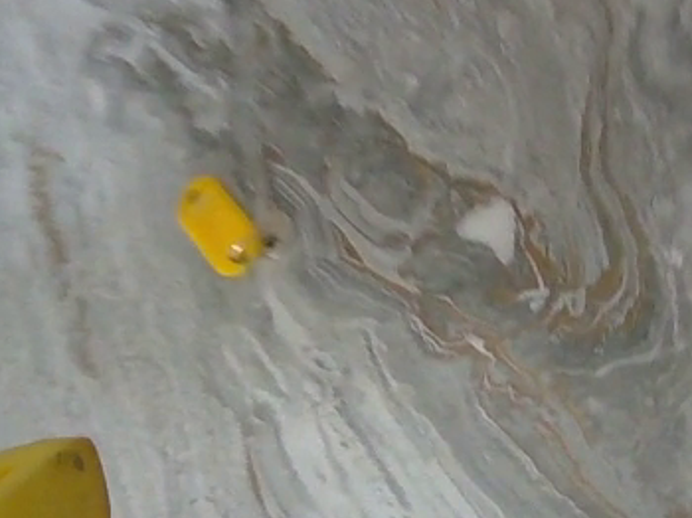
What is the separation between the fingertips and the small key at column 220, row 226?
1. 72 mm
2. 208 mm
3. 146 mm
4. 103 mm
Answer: 2. 208 mm
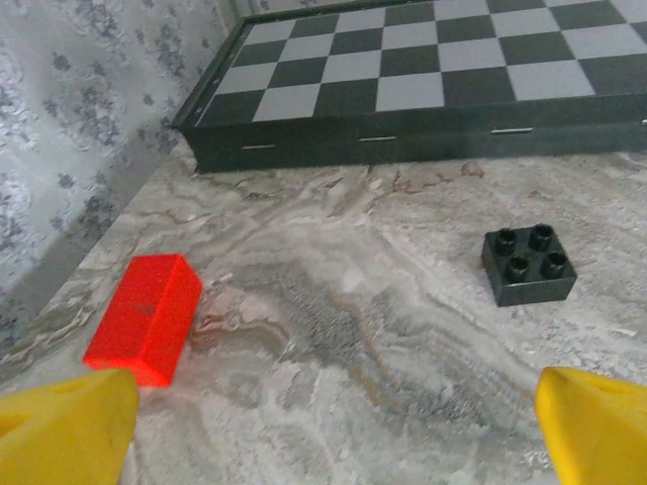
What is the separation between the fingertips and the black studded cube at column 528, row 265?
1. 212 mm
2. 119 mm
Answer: 2. 119 mm
